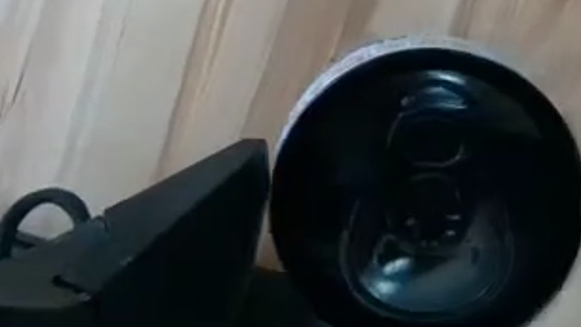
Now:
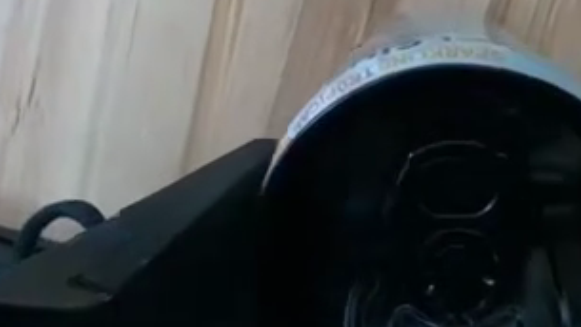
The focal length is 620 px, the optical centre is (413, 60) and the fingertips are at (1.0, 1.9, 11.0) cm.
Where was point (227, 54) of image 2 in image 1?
[208, 63]
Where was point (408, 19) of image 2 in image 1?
[378, 37]
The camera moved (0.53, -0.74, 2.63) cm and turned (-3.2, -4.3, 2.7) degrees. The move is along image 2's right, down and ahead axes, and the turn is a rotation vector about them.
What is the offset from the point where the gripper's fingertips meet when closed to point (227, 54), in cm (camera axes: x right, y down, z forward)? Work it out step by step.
Same point in image 1: (208, 63)
Lens distortion: small
With the camera's turn undone = (208, 63) rotated by (3.2, 4.3, -2.7) degrees = (258, 37)
Shift in x = 258 - 227 = 31 px
Pixels from centre = 258 - 413 = -155 px
Depth = (focal length * move right - pixels from centre * move ahead) / shift = (620 * 0.53 - (-155) * 2.63) / 31 = (328.6 - (-407.65)) / 31 = 736.25 / 31 = 23.8 cm
Right of the camera = (x - centre x) * depth / focal length = (227 - 413) * 23.8 / 620 = -7.1 cm
Down from the camera = (y - centre y) * depth / focal length = (54 - 60) * 23.8 / 620 = -0.2 cm
Offset = (right, down, depth) - fingertips = (-7.1, -0.2, 23.8) - (1.0, 1.9, 11.0) = (-8.1, -2.1, 12.8) cm
Between the fingers? no
